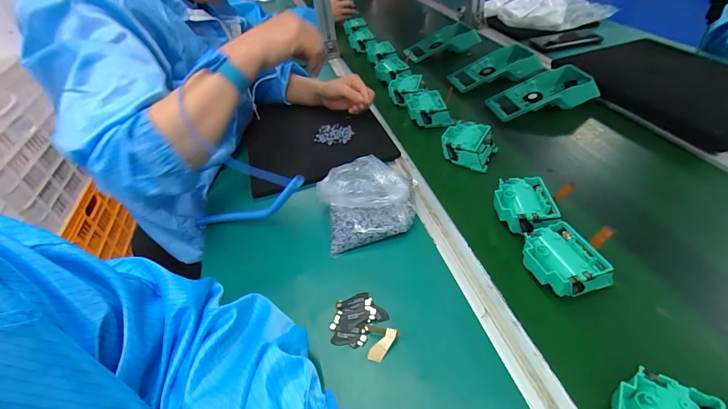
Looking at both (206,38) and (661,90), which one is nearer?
(206,38)

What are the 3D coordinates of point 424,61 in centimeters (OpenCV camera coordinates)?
(16.8, -39.5, 95.2)

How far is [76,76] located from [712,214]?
79.8 centimetres

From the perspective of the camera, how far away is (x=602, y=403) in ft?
1.027

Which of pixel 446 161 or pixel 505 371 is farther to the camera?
pixel 446 161

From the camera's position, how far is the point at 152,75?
0.400 meters

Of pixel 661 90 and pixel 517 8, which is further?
pixel 517 8

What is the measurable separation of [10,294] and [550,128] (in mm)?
741

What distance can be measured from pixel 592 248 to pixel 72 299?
1.522ft

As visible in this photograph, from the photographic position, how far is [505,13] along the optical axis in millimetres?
1067

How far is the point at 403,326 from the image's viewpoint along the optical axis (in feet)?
1.204

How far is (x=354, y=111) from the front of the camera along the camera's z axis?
0.682 m

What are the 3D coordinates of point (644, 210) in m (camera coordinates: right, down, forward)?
(0.417, 0.009, 0.514)

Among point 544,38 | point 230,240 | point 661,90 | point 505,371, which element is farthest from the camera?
point 544,38

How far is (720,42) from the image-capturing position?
0.809m

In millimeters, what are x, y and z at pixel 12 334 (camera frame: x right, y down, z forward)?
(-183, 68, 180)

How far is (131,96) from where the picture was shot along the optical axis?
1.224 feet

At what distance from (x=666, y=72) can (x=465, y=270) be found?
633 millimetres

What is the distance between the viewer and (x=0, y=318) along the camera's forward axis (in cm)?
17.7

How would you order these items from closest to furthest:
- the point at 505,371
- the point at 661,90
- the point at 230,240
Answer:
the point at 505,371
the point at 230,240
the point at 661,90

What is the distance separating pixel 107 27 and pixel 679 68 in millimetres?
942

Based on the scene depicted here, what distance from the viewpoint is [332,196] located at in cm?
47.4

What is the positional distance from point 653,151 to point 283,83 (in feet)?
2.250
